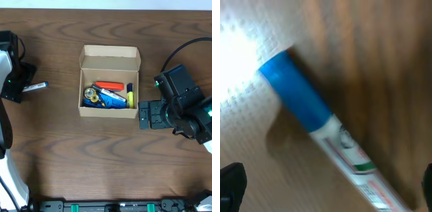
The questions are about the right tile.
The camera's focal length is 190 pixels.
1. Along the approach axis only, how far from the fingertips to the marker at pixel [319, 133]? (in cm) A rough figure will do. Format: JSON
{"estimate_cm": 1}
